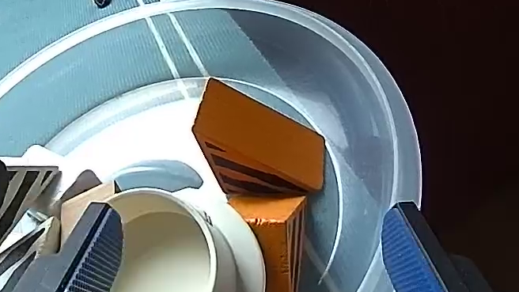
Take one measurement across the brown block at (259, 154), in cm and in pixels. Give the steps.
Real size ~ 5.8 cm
Opposite edges: (194, 121), (321, 187)
Apparent size = sqrt((321 - 194)**2 + (187 - 121)**2) = 143 px
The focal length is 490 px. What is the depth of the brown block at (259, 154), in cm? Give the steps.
Distance from the camera = focal length * real size / apparent size = 490 * 5.8 / 143 = 19.9 cm
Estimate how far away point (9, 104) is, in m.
0.24
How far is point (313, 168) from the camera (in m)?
0.20
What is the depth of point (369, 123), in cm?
17.9
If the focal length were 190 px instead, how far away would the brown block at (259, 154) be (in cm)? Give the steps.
Distance from the camera = focal length * real size / apparent size = 190 * 5.8 / 143 = 7.7 cm
